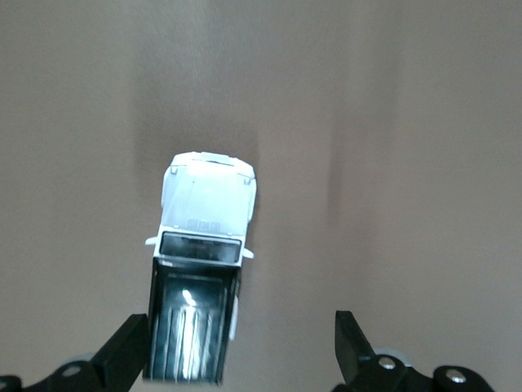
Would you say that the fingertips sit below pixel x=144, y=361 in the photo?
no
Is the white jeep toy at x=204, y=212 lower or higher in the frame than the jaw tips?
higher
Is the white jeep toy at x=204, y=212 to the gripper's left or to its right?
left
